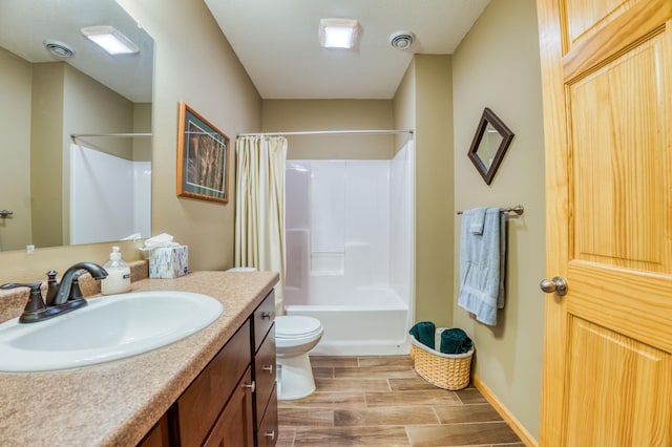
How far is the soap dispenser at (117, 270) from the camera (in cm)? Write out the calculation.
Edge pixels: (115, 245), (115, 294)
Actual size ≈ 16.5 cm
Apparent size = 294 - 245 = 49 px
Focal length ≈ 270 px
Depth = focal length * actual size / apparent size = 270 * 16.5 / 49 = 90.9 cm
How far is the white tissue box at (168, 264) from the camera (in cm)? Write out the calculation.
Edge pixels: (148, 261), (188, 261)
Actual size ≈ 17.0 cm
Apparent size = 188 - 148 = 40 px
Depth = focal length * actual size / apparent size = 270 * 17.0 / 40 = 114.8 cm
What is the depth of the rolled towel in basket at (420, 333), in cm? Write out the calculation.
Edge pixels: (429, 321), (429, 348)
Actual size ≈ 19.5 cm
Apparent size = 348 - 321 = 27 px
Depth = focal length * actual size / apparent size = 270 * 19.5 / 27 = 195.0 cm
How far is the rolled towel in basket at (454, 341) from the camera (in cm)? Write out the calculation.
Edge pixels: (440, 341), (471, 341)
Actual size ≈ 21.8 cm
Apparent size = 471 - 440 = 31 px
Depth = focal length * actual size / apparent size = 270 * 21.8 / 31 = 189.9 cm
